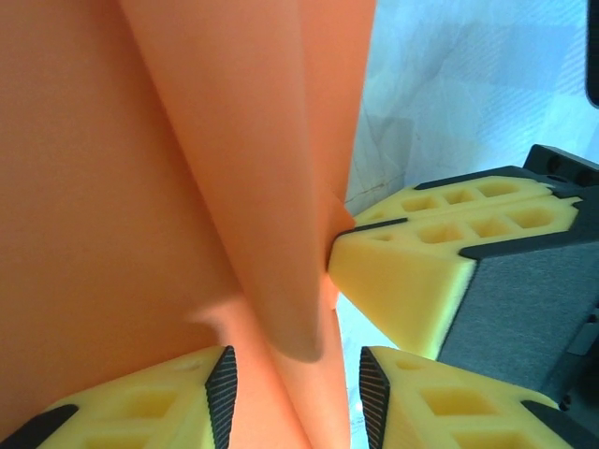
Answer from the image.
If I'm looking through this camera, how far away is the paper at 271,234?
about 7.8 cm

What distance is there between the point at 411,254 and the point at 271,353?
about 4.8 cm

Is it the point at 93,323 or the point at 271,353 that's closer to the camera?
the point at 93,323

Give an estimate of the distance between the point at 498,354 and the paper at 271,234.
about 6.7 cm

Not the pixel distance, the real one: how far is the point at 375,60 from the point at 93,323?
about 9.0 cm

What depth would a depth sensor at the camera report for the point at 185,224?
about 7.3 cm

